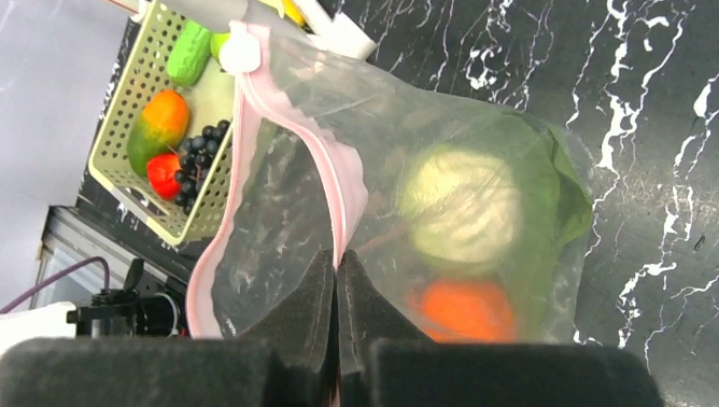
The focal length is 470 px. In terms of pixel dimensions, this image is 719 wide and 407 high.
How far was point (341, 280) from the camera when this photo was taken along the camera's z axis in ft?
0.386

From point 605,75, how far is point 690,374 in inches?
9.95

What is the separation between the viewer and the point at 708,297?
1.216 ft

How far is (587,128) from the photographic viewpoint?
0.418 meters

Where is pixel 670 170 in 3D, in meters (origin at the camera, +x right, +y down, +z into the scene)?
(0.253, -0.027, 0.388)

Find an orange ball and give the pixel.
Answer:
(467, 309)

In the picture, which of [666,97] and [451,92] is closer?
[666,97]

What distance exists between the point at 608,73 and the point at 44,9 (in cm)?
73.3

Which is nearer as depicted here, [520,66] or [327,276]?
[327,276]

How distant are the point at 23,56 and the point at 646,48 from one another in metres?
0.774

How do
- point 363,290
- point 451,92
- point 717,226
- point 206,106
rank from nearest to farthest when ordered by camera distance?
point 363,290, point 717,226, point 451,92, point 206,106

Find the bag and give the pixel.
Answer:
(530, 152)

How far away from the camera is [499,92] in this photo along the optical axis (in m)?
0.453

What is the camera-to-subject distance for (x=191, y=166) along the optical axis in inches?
22.26

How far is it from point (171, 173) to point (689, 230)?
541 millimetres

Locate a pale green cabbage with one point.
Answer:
[461,219]

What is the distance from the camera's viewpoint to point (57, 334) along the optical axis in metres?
0.475

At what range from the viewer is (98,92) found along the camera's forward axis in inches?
29.90

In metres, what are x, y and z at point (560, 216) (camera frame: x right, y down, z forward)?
(0.174, 0.012, 0.413)

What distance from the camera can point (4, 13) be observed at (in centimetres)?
61.1
